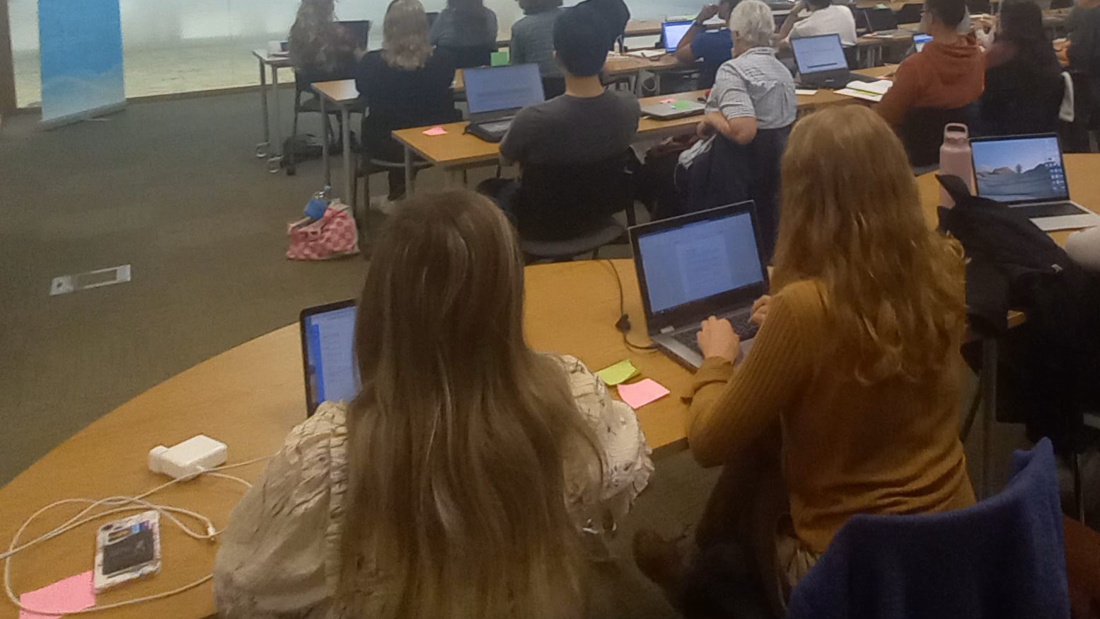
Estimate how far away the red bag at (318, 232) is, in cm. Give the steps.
Edges: (287, 230), (357, 230)
Real size ≈ 33.2 cm
Apparent size = 357 - 287 = 70 px
Focal length ≈ 1140 px
Depth = focal length * real size / apparent size = 1140 * 33.2 / 70 = 540.7 cm
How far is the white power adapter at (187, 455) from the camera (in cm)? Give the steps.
Edges: (149, 468), (227, 448)
Real size ≈ 12.7 cm
Apparent size = sqrt((227 - 149)^2 + (468 - 448)^2) = 81 px
Depth = focal length * real size / apparent size = 1140 * 12.7 / 81 = 178.7 cm
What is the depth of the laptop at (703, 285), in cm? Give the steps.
Edges: (661, 219), (693, 368)
Real size ≈ 32.3 cm
Apparent size = sqrt((693 - 661)^2 + (368 - 219)^2) = 152 px
Depth = focal length * real size / apparent size = 1140 * 32.3 / 152 = 242.2 cm
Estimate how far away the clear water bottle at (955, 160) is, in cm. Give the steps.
Edges: (949, 123), (953, 206)
Real size ≈ 23.7 cm
Apparent size = sqrt((953 - 949)^2 + (206 - 123)^2) = 83 px
Depth = focal length * real size / apparent size = 1140 * 23.7 / 83 = 325.5 cm
